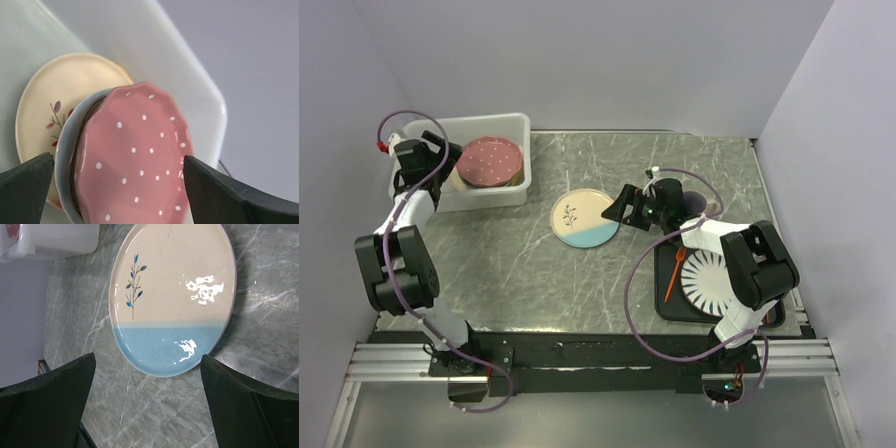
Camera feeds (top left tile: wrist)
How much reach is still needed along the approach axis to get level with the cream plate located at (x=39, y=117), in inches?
3.6 in
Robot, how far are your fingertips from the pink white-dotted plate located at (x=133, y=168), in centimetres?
10.5 cm
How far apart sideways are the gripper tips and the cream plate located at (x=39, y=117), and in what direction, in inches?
Left: 3.7 in
